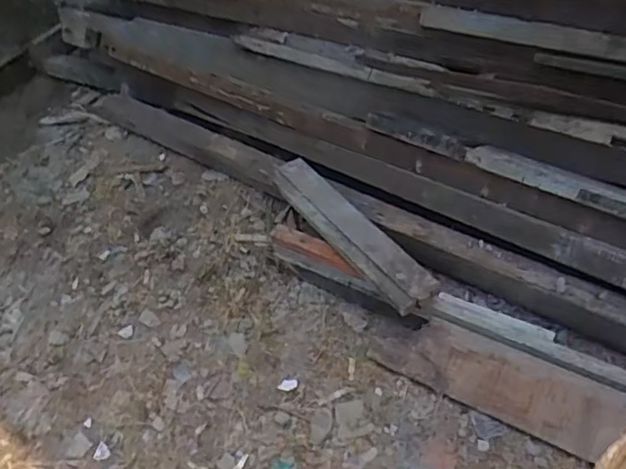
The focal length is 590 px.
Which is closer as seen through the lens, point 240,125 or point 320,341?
point 320,341

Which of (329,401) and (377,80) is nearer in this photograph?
(329,401)

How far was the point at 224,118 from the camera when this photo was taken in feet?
7.213

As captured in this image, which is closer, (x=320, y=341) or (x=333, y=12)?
(x=320, y=341)

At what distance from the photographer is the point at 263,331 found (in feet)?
5.689

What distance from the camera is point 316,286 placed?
175.2cm

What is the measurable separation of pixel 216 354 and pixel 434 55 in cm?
104.8

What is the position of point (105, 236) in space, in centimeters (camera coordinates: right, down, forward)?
(-72.4, 0.7, 212.8)

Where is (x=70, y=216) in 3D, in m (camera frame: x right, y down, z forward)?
(-0.890, -0.066, 2.250)

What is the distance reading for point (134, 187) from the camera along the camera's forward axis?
2.266m

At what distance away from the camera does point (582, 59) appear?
4.870ft

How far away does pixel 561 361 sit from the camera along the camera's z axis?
53.22 inches

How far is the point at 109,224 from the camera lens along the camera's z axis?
85.46 inches

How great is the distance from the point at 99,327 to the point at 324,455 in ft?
2.736

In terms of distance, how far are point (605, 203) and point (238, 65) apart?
4.937 feet

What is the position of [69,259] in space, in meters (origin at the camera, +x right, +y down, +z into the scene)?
(-0.830, 0.087, 2.091)

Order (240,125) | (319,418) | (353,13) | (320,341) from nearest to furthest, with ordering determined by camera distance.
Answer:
(319,418) < (320,341) < (353,13) < (240,125)

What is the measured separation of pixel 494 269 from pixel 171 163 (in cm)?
129.6

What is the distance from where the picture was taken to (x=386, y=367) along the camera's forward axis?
1542 millimetres

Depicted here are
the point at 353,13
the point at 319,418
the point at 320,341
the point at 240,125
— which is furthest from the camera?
the point at 240,125

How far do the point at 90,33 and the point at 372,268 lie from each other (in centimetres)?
168.6

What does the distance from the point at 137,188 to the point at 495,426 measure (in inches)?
59.98

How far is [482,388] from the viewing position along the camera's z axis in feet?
4.655
